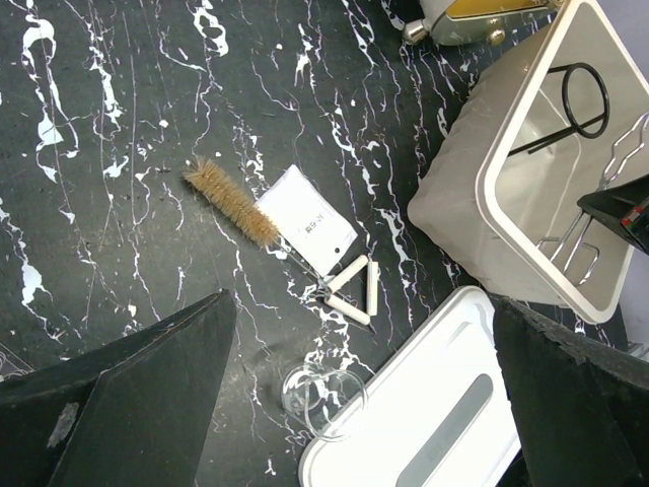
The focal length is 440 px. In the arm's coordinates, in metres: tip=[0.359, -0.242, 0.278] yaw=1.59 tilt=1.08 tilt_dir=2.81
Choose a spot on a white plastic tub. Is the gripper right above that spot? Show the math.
White plastic tub: at (493, 202)
Where the gripper would land: (195, 292)
Gap right in the image ≈ 0.194 m
Gap up in the image ≈ 0.073 m
Image right, in the arm's axes = (cos(yaw), sin(yaw)) = (cos(1.59), sin(1.59)) = (-0.019, 1.000)
Image up, in the arm's axes = (-sin(yaw), cos(yaw)) = (-1.000, -0.019)
Move = gap right · image right + gap up · image up = 0.194 · (-0.019, 1.000) + 0.073 · (-1.000, -0.019) = (-0.077, 0.193) m
Goal = tip + move = (0.359, -0.242) + (-0.077, 0.193) = (0.282, -0.049) m
Distance to move = √((-0.077)² + 0.193²) = 0.208 m
Lined up (within 0.02 m)? 0.208 ≥ 0.02, so no
